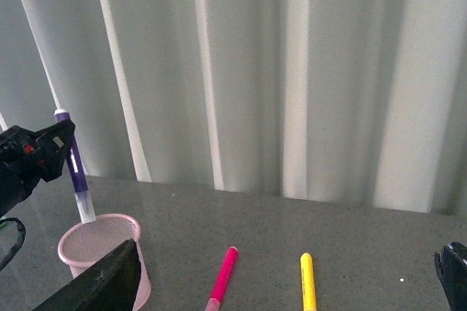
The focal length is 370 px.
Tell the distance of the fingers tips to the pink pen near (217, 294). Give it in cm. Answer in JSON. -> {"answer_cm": 38.9}
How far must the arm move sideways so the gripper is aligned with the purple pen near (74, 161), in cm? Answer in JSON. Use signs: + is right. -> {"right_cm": -21.5}
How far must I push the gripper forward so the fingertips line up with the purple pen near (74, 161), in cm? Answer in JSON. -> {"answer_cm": 29.2}
